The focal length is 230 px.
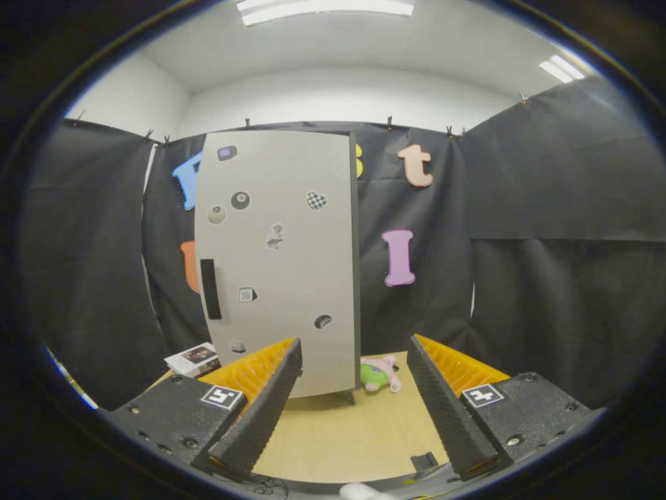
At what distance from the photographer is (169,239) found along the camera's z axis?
1.029m

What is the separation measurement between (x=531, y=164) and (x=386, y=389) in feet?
4.011

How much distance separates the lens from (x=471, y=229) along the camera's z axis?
1.102m

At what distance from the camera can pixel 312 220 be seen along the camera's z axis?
1.719 feet

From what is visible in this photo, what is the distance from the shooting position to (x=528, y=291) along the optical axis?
711 millimetres

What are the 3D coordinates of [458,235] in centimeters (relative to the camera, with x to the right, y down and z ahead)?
(68.2, -10.0, 111.2)

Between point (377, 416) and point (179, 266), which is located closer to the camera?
point (377, 416)

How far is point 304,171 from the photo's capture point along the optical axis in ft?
1.676

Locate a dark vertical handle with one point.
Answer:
(211, 289)

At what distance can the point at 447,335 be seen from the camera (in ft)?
3.656

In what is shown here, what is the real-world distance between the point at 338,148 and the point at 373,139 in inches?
28.81

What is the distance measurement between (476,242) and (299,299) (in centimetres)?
104.1

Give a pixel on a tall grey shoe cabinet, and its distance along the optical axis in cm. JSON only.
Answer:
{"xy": [279, 257], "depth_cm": 50.9}

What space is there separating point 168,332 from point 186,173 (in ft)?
3.486

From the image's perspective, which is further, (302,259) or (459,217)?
(459,217)

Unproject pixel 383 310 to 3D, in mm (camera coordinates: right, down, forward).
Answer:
(255, 357, 1107)

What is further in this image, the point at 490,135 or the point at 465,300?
the point at 465,300

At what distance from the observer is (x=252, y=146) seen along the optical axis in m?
0.471

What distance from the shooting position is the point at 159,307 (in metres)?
0.991
